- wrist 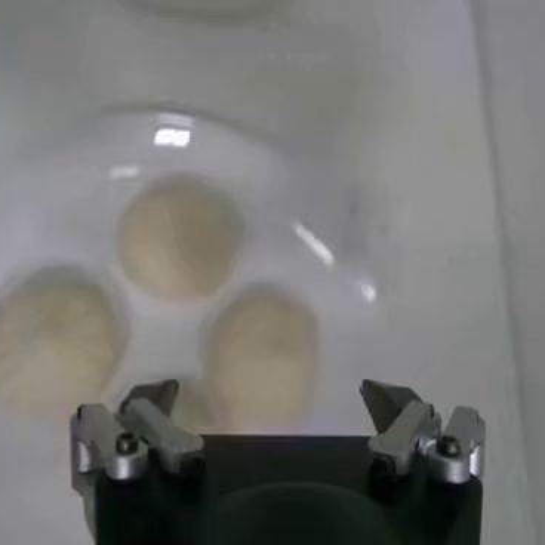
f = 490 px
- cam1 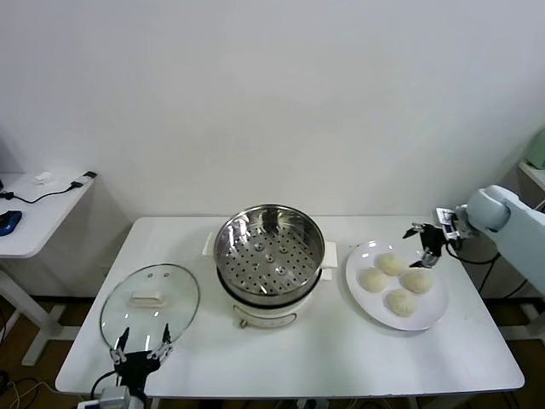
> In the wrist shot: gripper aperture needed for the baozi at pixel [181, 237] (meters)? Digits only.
0.081
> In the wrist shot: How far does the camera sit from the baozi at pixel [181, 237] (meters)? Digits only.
0.328
